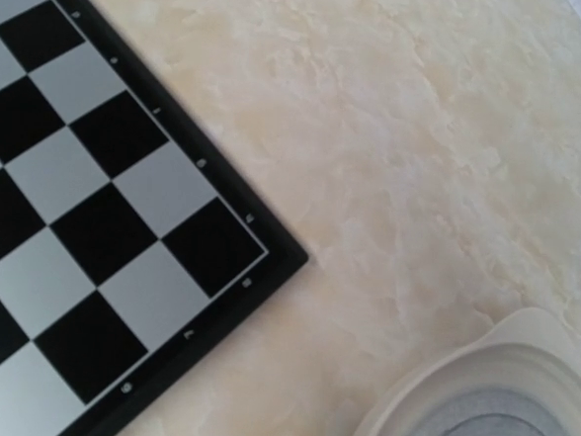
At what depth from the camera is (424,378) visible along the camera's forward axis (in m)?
0.208

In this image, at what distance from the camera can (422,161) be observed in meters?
0.280

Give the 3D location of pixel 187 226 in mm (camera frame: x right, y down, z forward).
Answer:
(-42, 4, 204)

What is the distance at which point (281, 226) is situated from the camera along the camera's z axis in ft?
0.719

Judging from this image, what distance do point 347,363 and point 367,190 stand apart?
0.089m

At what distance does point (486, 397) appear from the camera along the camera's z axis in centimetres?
23.4

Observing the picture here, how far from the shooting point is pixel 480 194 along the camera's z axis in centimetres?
28.8

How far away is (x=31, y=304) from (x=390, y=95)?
0.716 feet

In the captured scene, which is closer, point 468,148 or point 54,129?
point 54,129

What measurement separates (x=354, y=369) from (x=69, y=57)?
19.2 cm

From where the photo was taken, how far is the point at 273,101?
0.258 meters

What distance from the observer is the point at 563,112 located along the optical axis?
344mm

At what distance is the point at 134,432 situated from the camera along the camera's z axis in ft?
0.612

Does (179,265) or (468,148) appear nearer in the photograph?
(179,265)

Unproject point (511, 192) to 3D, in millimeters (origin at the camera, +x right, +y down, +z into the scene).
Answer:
(136, -16, 297)

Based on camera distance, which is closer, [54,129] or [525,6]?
[54,129]

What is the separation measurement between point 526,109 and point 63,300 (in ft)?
1.016

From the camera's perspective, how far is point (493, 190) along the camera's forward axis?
29.2cm

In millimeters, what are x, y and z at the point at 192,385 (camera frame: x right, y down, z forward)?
(-41, 69, 200)

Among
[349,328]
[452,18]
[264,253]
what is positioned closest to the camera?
[264,253]

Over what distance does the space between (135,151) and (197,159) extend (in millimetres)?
26

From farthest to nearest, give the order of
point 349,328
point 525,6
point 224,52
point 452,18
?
point 525,6 → point 452,18 → point 224,52 → point 349,328

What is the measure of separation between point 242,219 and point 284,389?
0.076m
